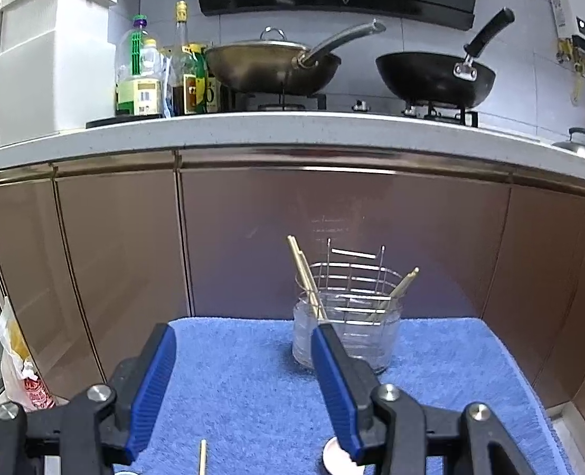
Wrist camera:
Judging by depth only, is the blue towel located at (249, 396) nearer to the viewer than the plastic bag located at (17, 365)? Yes
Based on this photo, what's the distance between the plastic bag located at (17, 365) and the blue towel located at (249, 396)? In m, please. Around 0.757 meters
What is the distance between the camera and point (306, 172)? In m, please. Around 0.465 meters
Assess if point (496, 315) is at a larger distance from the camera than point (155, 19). No
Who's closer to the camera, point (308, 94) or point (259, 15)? Point (308, 94)
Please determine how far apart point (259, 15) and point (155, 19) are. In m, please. Around 0.356 meters
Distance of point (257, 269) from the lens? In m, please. Around 0.521 meters
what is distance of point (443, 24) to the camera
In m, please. Around 0.820 meters
